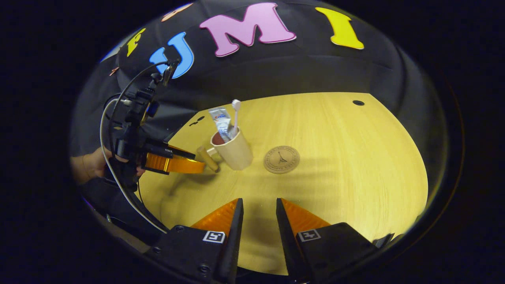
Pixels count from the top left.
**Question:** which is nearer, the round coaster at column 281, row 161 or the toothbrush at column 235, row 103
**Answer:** Closer: the toothbrush

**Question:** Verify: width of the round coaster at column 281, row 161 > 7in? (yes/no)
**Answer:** no

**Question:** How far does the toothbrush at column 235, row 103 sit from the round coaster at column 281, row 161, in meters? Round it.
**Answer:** Around 0.18m, point to point.

